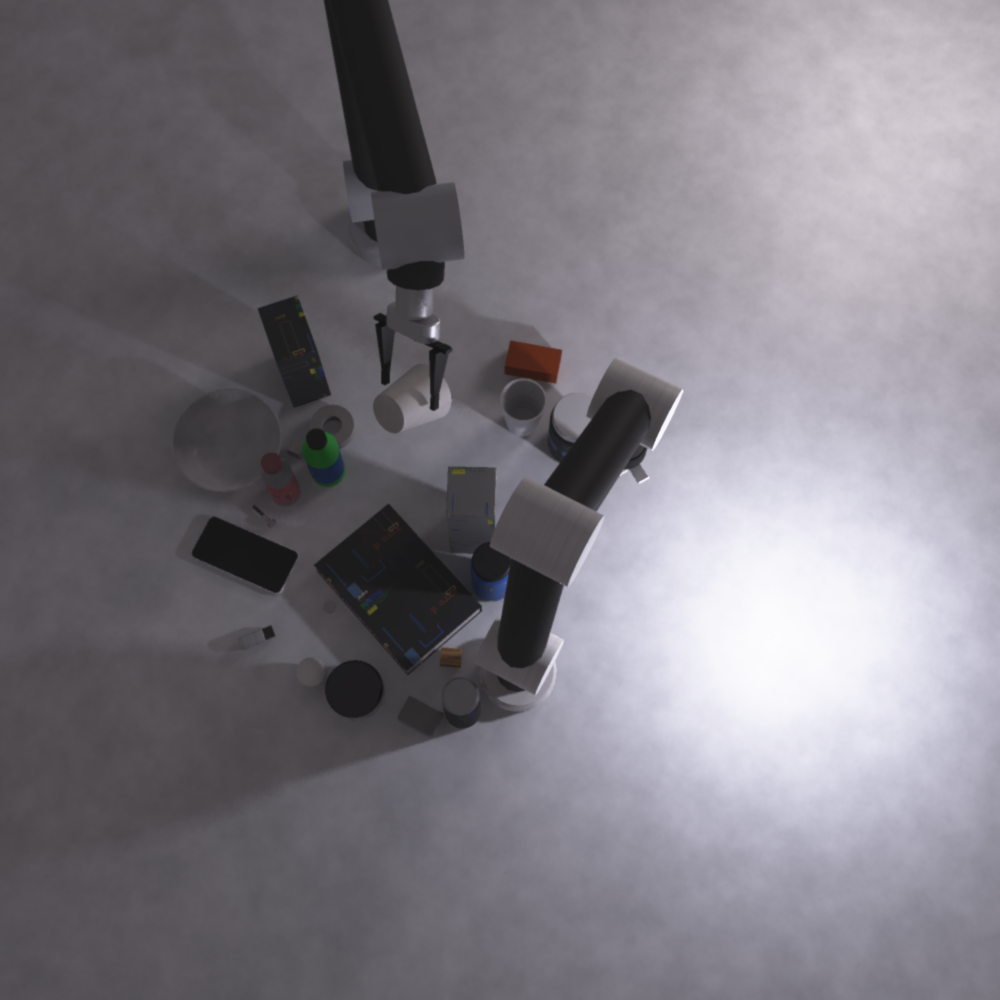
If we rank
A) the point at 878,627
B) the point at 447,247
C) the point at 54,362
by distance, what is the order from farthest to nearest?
the point at 54,362
the point at 878,627
the point at 447,247

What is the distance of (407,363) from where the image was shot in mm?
2063

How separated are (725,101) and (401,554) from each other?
99.0cm

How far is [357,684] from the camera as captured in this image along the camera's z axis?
1.863m

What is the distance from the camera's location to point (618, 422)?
1.503m

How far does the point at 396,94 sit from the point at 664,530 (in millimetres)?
780

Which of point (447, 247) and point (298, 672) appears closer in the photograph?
point (447, 247)

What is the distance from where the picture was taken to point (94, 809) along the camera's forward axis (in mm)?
1840

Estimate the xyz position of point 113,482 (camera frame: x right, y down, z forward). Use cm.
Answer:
(-60.4, -2.7, 199.7)

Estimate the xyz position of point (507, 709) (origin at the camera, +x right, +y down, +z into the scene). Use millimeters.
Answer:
(11, 308, 1878)

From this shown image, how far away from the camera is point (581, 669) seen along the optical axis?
1.906 metres

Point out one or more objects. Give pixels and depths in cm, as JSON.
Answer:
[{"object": "block", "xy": [533, 361], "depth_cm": 202.9}]

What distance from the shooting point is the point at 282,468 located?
1.879m

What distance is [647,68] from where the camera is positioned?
2.244 m

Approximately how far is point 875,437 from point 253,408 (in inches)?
38.70

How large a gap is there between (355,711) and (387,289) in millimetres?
701

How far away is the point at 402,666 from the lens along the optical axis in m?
1.873

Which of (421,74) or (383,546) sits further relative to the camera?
(421,74)
